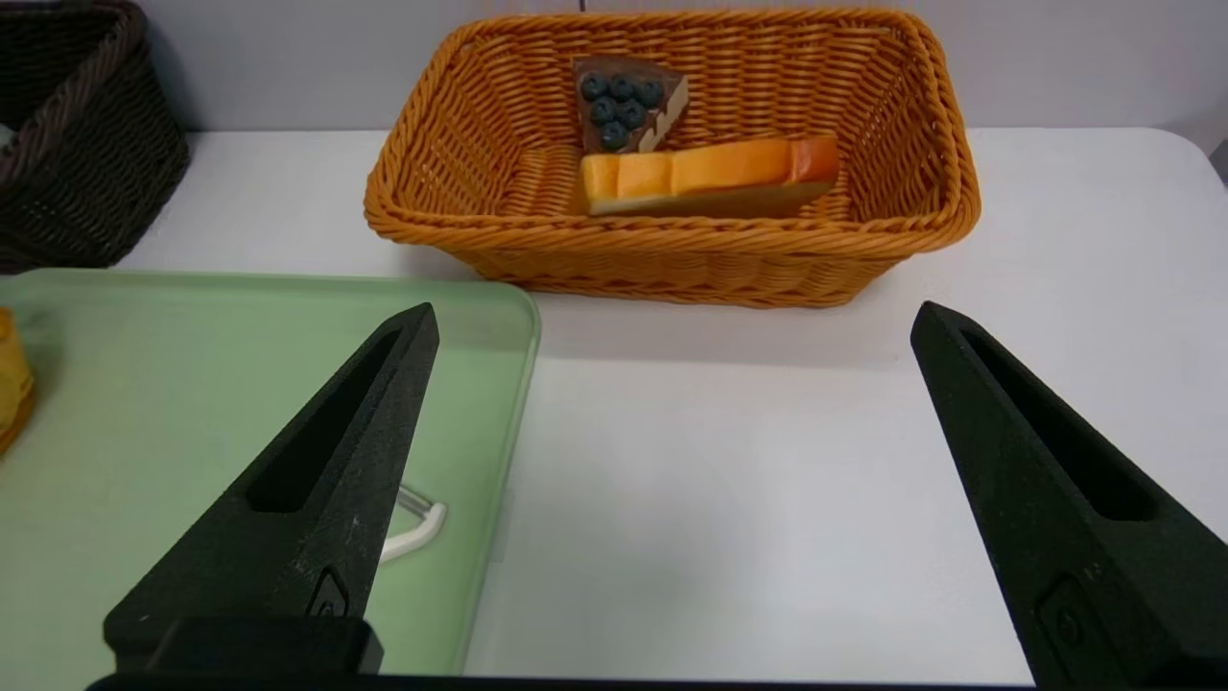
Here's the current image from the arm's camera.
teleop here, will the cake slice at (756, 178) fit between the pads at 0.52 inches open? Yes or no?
No.

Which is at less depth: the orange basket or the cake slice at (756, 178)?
The cake slice.

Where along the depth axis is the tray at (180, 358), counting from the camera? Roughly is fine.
15 inches.

